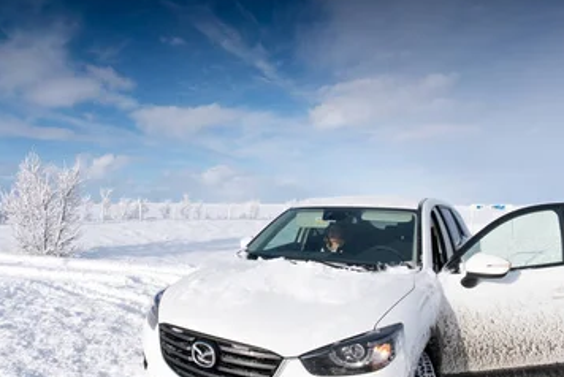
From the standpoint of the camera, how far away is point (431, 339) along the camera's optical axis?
2721mm

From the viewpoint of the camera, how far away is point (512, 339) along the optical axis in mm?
3393

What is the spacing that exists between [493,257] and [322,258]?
3.79 feet

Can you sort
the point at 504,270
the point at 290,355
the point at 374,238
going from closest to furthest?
the point at 290,355 → the point at 504,270 → the point at 374,238

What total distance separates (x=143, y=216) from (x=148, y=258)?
1858 cm

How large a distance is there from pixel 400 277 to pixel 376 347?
2.56ft

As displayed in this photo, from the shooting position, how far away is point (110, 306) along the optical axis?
5.58m

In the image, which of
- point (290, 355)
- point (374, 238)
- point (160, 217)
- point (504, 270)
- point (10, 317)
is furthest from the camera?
point (160, 217)

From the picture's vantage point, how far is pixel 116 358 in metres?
3.80

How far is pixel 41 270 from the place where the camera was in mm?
7758

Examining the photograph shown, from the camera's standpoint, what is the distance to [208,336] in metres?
2.21

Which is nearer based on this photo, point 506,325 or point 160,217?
point 506,325

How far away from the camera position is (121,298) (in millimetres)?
6064

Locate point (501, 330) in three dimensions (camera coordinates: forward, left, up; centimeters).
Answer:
(335, -165, -110)

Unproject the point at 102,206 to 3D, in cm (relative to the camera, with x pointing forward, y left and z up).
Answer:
(2313, 1040, -110)

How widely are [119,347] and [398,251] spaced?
2935mm

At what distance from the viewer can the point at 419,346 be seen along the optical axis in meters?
2.40

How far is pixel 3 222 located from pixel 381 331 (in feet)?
75.5

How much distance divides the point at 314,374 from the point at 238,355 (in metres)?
0.40

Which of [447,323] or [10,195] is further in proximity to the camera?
[10,195]

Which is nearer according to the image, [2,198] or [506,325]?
[506,325]

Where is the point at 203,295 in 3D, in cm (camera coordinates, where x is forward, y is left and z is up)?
(257, 50, -68)

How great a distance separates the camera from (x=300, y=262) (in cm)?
321
